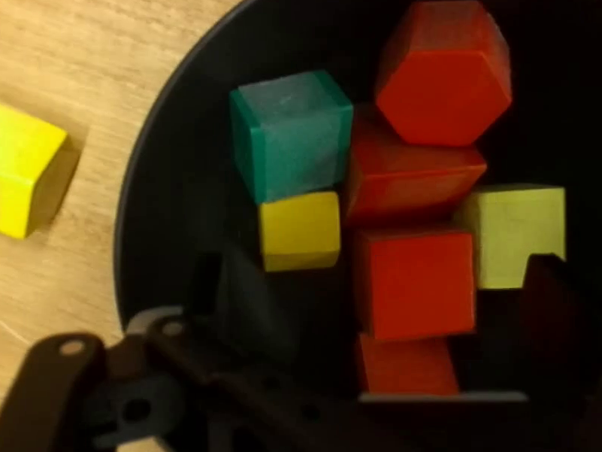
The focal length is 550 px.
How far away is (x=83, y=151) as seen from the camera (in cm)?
20.4

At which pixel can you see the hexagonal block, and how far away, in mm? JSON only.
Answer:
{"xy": [443, 86], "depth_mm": 164}

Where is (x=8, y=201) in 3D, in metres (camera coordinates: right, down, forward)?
(-0.092, -0.008, 0.171)

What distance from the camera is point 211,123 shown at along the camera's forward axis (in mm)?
179

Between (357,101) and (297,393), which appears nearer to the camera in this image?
(297,393)

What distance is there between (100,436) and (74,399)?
2.2 centimetres

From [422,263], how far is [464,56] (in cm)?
6.5

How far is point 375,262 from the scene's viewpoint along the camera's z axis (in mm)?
181

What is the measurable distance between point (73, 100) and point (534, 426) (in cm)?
18.2

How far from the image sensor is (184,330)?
0.369ft

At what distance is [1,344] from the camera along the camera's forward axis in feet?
0.693

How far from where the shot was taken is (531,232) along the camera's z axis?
188 millimetres

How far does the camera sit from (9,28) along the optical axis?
0.640 ft

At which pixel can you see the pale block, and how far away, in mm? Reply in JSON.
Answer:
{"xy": [520, 229], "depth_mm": 187}

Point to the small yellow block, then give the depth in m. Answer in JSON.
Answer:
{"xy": [301, 232], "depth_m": 0.191}

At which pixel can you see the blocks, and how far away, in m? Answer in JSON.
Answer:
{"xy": [410, 187], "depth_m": 0.180}

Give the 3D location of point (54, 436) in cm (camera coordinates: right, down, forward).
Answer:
(-3.7, 3.2, 8.2)

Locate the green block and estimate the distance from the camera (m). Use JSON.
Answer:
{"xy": [294, 138], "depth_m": 0.171}

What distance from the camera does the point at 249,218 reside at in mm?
206

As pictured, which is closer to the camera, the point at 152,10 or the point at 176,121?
the point at 176,121

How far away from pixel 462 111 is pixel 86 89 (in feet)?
0.435

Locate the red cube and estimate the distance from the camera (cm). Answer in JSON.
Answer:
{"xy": [418, 285], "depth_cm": 18.3}
